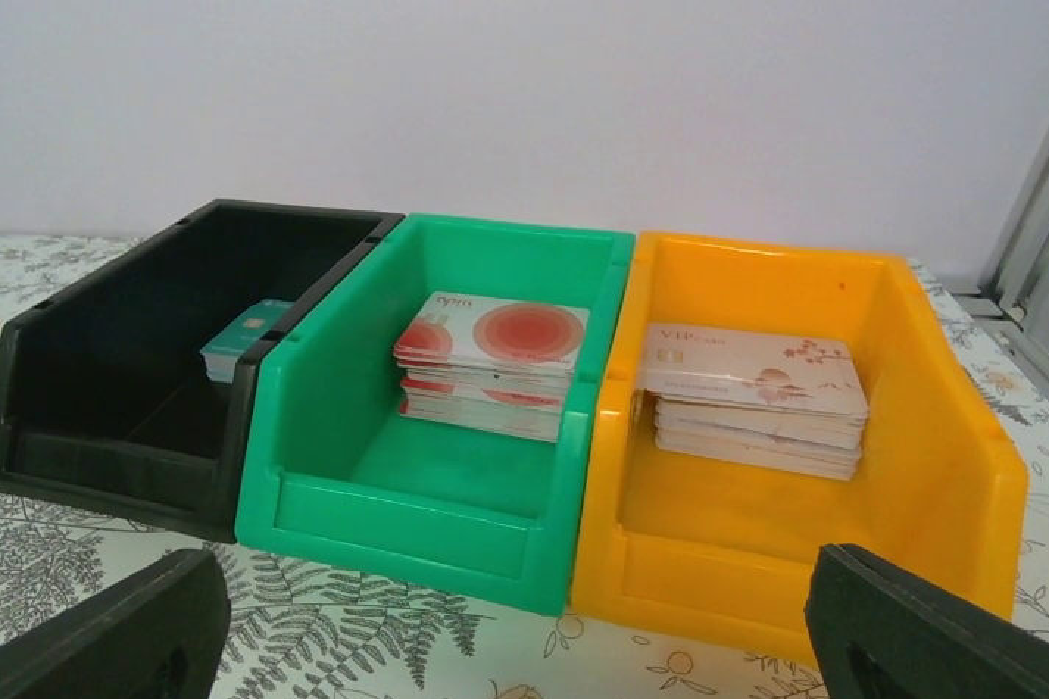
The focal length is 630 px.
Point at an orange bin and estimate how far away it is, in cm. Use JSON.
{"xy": [720, 526], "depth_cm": 25.5}
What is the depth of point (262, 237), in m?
0.36
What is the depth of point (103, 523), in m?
0.27
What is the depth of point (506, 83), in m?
0.42
